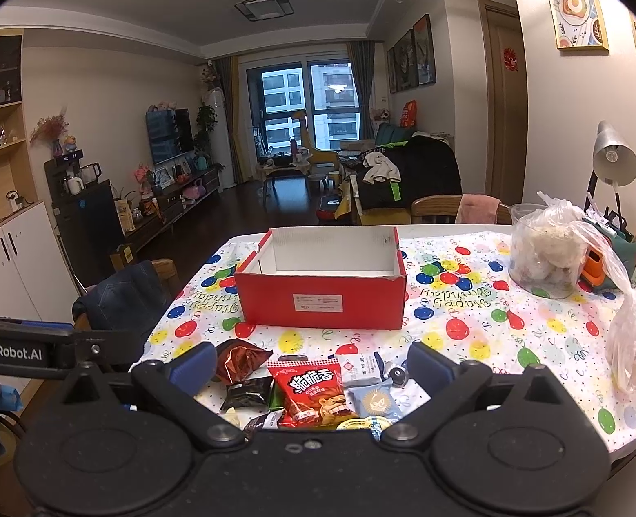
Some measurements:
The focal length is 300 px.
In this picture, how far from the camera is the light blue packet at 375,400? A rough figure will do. 36cm
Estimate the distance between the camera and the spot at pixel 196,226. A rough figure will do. 336cm
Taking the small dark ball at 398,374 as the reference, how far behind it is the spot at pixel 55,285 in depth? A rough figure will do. 109cm
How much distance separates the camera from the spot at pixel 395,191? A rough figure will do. 217cm
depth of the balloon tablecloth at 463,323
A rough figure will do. 49cm
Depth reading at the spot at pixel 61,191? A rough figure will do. 176cm
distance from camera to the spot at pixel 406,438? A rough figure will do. 5cm
